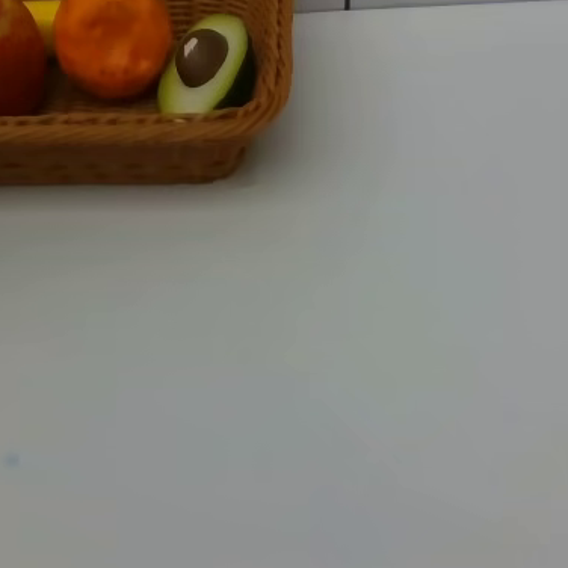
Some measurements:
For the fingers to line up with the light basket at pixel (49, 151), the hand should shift 95 mm left.
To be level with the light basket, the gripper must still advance 404 mm.
